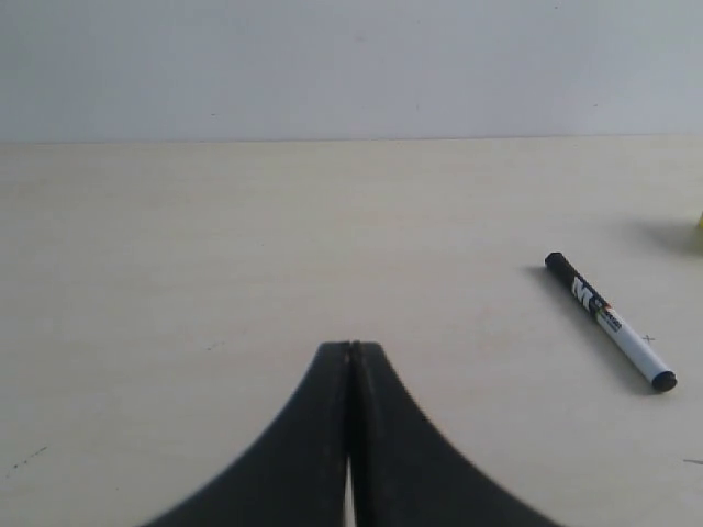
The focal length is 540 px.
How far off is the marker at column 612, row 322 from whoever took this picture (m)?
about 0.398 m
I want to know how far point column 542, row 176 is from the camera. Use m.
about 0.624 m
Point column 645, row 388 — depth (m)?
about 0.359 m
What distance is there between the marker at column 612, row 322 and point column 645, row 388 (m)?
about 0.054 m
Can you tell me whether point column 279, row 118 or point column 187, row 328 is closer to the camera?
point column 187, row 328
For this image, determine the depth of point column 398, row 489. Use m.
about 0.066 m
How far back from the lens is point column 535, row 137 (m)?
about 0.718 m
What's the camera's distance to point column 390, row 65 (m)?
about 0.641 m
